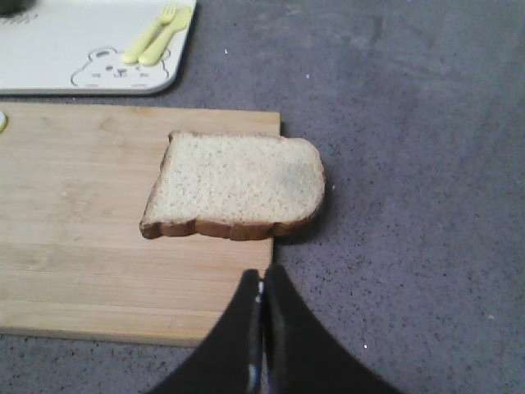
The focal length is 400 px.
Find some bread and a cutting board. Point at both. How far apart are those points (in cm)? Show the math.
Bread: pixel (239, 188), depth ≈ 32.3 cm
Cutting board: pixel (83, 277), depth ≈ 29.1 cm
Gap across the image ≈ 12.7 cm
Depth gap = 32.3 - 29.1 = 3.2 cm
Total distance = √(gap across the image² + depth gap²) = √(12.7² + 3.2²) = 13.1 cm
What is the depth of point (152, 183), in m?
0.351
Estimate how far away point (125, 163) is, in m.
0.367
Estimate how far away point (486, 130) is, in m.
0.416
